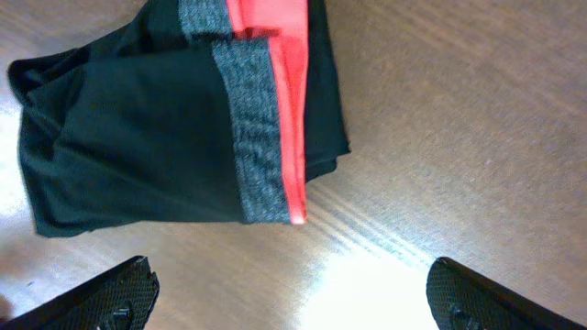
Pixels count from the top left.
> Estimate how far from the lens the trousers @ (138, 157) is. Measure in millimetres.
about 227 millimetres
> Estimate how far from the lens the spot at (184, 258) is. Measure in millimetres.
about 292 millimetres
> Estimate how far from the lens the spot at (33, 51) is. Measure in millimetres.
about 273 millimetres
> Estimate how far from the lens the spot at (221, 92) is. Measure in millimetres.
about 214 millimetres
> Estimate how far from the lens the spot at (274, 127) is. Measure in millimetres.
about 215 millimetres
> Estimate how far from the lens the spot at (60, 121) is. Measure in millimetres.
about 240 millimetres
